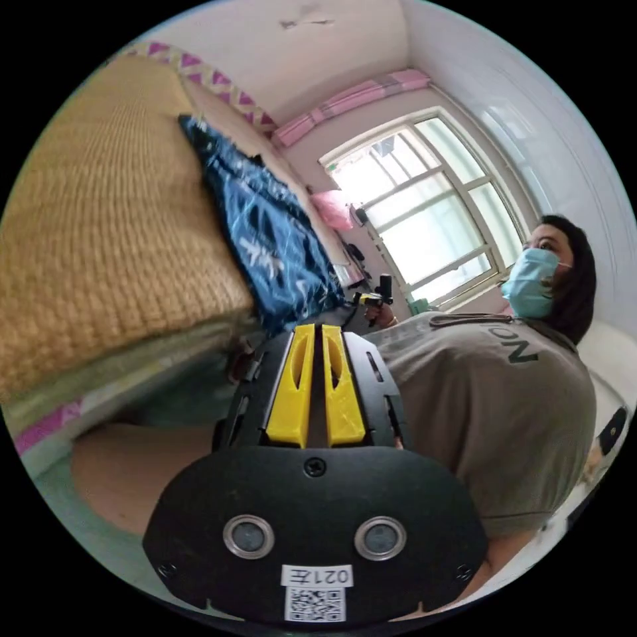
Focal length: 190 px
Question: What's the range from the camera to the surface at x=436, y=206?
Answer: 1.49 m

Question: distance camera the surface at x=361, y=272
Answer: 1.66 m

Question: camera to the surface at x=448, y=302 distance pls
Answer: 1.72 m

